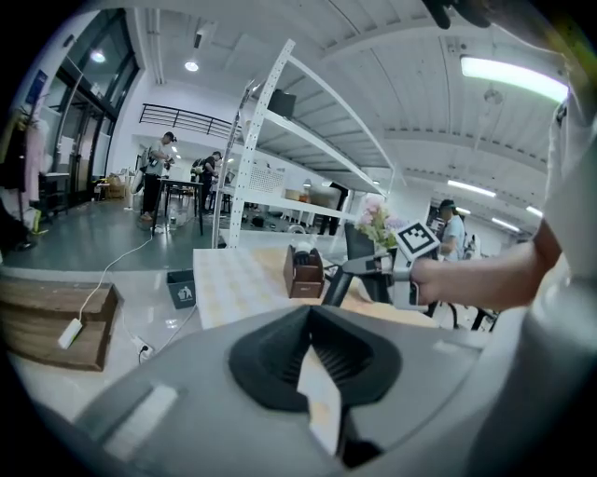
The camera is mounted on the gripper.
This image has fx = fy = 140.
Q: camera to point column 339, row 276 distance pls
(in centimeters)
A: 30.6 centimeters
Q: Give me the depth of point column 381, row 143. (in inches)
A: 92.4 inches
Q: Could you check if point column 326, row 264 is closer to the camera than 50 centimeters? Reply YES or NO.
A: NO
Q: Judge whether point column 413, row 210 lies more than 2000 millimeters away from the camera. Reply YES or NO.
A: YES
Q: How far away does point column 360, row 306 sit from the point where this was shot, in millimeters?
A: 419 millimeters
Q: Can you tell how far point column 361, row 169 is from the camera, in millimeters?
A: 2130 millimeters
